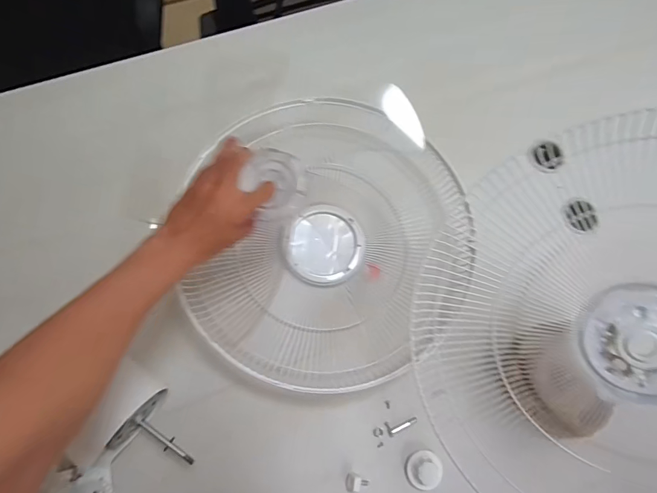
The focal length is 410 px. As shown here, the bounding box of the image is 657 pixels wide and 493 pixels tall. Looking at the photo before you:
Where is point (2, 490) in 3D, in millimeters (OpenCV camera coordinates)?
(-198, 148, 247)

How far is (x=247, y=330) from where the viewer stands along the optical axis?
61.1 centimetres

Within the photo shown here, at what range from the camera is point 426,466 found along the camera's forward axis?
57.7 centimetres

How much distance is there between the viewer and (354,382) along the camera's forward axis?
0.590m

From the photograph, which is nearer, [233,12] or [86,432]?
[86,432]

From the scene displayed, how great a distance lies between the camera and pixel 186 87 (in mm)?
615

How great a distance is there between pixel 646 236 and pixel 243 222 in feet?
1.830

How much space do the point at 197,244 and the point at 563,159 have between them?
0.617 metres

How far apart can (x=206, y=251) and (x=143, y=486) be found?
0.358 m

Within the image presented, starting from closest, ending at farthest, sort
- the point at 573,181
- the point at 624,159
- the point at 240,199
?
1. the point at 240,199
2. the point at 624,159
3. the point at 573,181

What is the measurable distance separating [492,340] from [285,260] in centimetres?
32.5

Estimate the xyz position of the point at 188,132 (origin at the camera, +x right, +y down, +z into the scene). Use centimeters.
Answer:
(-21.7, -17.6, 62.9)

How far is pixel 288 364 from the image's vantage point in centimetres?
60.0

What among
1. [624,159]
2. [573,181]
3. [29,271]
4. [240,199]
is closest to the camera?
[240,199]

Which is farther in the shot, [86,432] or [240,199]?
[86,432]

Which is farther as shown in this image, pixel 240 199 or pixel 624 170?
pixel 624 170

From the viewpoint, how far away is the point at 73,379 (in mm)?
295

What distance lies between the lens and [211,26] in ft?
2.814

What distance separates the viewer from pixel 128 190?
0.589 meters

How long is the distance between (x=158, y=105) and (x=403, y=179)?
15.51 inches

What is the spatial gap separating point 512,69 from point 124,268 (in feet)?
2.296

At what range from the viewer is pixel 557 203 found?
27.60 inches

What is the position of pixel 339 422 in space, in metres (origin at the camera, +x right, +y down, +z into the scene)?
(0.016, 0.259, 0.599)
